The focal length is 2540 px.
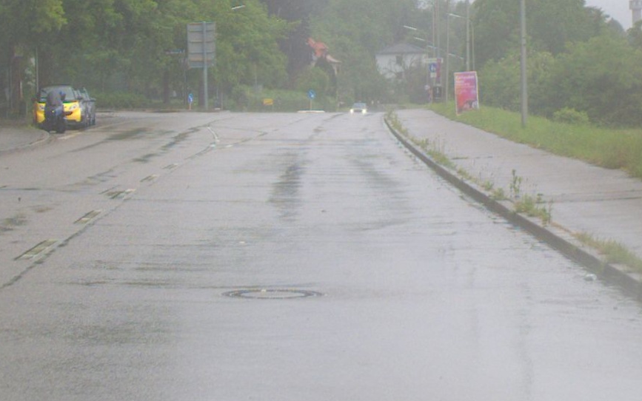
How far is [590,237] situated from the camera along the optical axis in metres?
23.6

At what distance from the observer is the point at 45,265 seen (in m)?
21.2

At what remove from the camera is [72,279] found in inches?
775

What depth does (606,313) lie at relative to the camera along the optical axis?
17.3 meters

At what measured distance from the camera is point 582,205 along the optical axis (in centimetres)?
2873

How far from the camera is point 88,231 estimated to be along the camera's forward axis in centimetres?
2630

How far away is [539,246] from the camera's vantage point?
947 inches

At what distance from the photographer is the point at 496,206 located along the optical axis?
3202 centimetres

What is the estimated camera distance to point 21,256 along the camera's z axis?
22317mm
